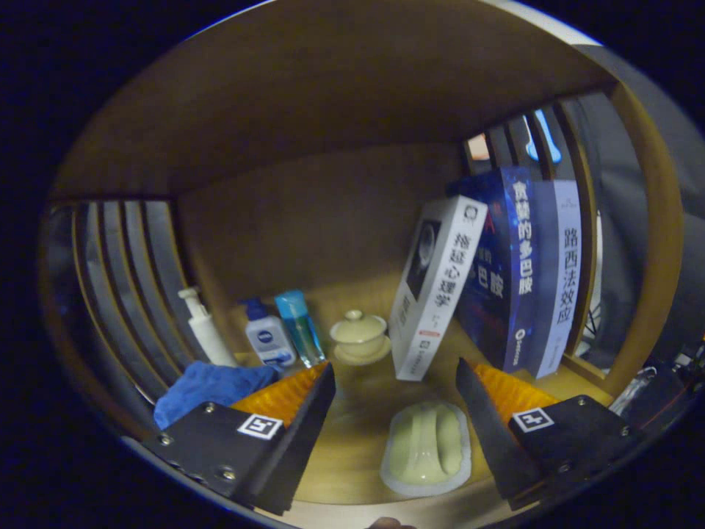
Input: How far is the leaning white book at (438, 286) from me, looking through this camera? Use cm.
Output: 23.0
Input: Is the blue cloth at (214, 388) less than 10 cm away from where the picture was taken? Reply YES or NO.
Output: NO.
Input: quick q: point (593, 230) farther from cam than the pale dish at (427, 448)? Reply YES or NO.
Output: YES.
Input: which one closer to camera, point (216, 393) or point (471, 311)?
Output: point (216, 393)
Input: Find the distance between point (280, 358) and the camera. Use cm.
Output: 35.0
